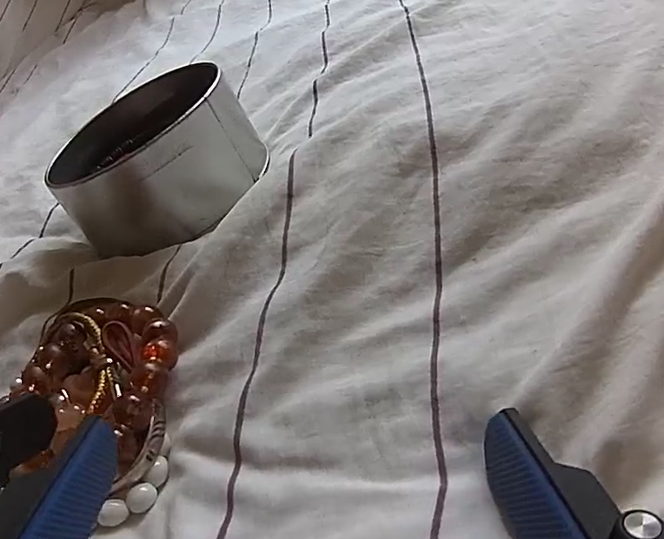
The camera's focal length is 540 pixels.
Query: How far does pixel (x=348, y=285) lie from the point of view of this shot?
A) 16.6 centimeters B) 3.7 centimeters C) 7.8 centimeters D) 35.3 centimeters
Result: A) 16.6 centimeters
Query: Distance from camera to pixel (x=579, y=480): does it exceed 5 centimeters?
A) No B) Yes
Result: B) Yes
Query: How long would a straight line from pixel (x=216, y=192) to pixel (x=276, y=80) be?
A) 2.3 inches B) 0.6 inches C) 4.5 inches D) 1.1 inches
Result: C) 4.5 inches
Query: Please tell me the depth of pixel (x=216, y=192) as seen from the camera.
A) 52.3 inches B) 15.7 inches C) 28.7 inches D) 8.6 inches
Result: D) 8.6 inches
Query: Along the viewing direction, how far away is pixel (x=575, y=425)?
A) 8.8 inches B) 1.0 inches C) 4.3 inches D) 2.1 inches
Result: C) 4.3 inches
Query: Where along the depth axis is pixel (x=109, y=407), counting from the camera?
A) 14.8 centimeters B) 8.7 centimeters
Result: A) 14.8 centimeters
